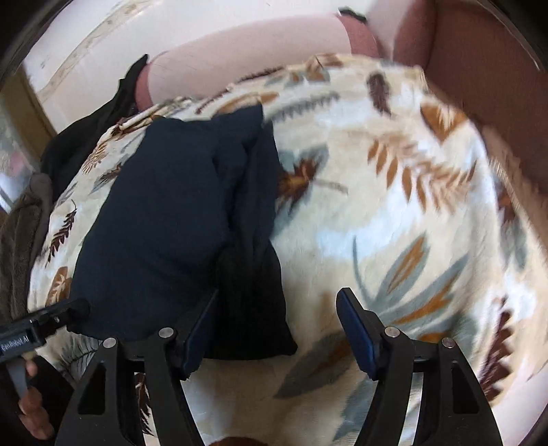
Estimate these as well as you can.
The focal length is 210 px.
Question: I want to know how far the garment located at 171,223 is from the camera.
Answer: 12.8 cm

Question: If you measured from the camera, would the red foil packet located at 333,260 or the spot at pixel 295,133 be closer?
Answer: No red foil packet visible

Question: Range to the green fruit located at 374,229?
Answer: Not in view

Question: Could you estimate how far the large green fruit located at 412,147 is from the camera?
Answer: No large green fruit in view

